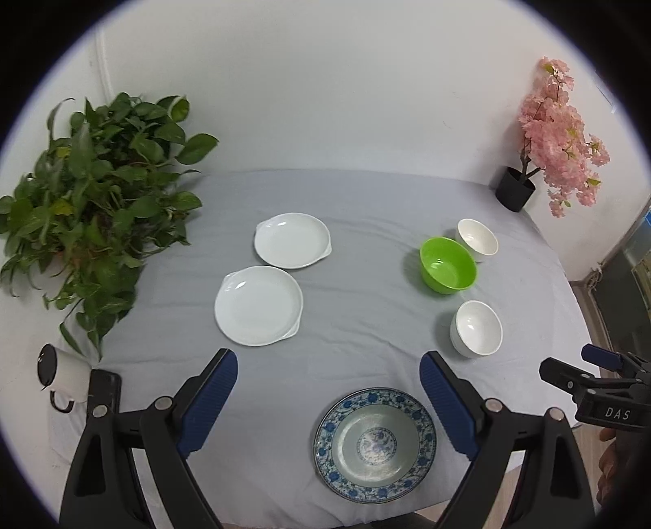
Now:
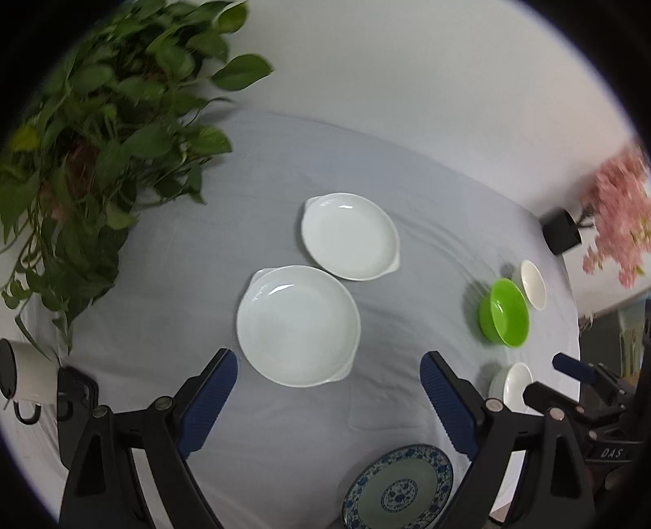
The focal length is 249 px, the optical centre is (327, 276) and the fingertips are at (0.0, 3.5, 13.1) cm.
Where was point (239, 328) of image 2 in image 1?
[217, 314]
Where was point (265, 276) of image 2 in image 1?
[231, 277]
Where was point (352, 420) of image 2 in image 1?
[311, 371]
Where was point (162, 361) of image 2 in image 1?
[168, 348]
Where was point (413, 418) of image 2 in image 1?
[370, 368]
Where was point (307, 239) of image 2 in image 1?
[258, 250]
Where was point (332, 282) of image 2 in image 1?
[279, 272]
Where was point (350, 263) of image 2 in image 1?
[292, 258]
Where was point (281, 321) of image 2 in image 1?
[246, 304]
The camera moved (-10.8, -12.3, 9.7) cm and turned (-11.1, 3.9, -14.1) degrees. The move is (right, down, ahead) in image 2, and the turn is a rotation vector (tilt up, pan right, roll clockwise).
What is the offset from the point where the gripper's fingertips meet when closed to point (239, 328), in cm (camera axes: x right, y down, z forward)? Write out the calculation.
Same point in image 1: (217, 314)
Lens distortion: small
Corrected for the turn = (217, 314) rotated by (11.1, -3.9, 14.1) degrees = (196, 235)
Shift in y = 235 - 328 = -93 px
Pixels from centre = 235 - 276 = -41 px
Depth = (focal length * move down - pixels from centre * move ahead) / shift = (249 * (-12.3) - (-41) * 9.7) / (-93) = (-3062.7 - (-397.7)) / (-93) = -2665 / (-93) = 28.7 cm
Right of the camera ~ -10.6 cm
Down from the camera ~ 6.3 cm
Offset = (right, down, depth) - fingertips = (-10.6, 6.3, 28.7) - (0.0, 3.5, 13.1) = (-10.6, 2.8, 15.6) cm
Between the fingers? no
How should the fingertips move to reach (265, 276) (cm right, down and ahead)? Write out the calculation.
Same point in image 1: (231, 277)
Lens distortion: small
Corrected for the turn = (231, 277) rotated by (11.1, -3.9, 14.1) degrees = (217, 201)
Shift in y = 201 - 276 = -75 px
Pixels from centre = 201 - 276 = -75 px
Depth = (focal length * move down - pixels from centre * move ahead) / shift = (249 * (-12.3) - (-75) * 9.7) / (-75) = (-3062.7 - (-727.5)) / (-75) = -2335.2 / (-75) = 31.1 cm
Right of the camera ~ -7.9 cm
Down from the camera ~ 0.0 cm
Offset = (right, down, depth) - fingertips = (-7.9, 0.0, 31.1) - (0.0, 3.5, 13.1) = (-7.9, -3.5, 18.0) cm
Between the fingers? no
